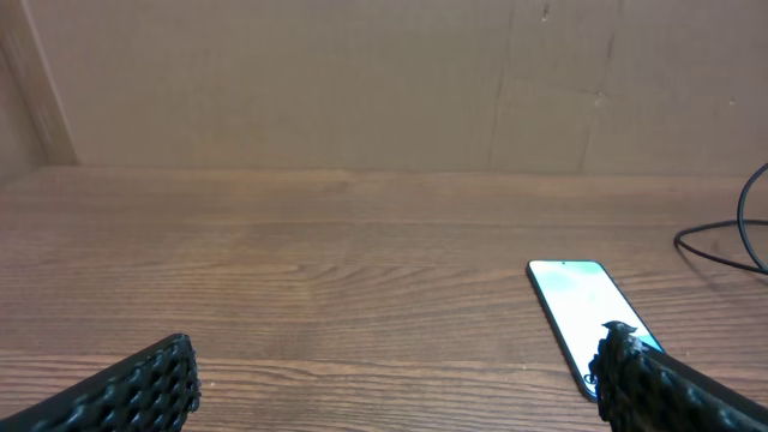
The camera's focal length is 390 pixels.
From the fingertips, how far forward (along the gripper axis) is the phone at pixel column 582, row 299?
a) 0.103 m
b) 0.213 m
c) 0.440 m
b
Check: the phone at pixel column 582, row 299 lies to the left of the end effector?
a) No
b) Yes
a
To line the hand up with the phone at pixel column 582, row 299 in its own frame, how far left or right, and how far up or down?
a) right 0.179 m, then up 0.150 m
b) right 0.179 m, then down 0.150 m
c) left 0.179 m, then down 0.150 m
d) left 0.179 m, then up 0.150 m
b
